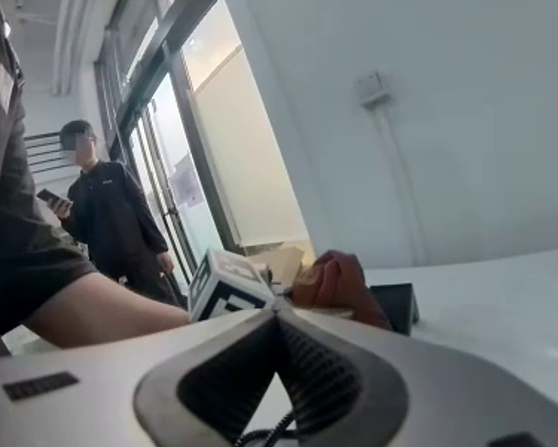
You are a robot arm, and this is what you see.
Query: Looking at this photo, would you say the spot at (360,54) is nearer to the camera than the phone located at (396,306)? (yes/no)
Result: no
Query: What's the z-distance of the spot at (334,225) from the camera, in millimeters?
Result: 798 mm
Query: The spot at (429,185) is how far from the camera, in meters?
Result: 0.575 m
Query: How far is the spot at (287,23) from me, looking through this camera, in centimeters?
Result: 63.3 cm
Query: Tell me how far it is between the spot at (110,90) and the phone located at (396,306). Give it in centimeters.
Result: 431.3 cm
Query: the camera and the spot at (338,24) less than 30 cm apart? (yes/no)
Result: no
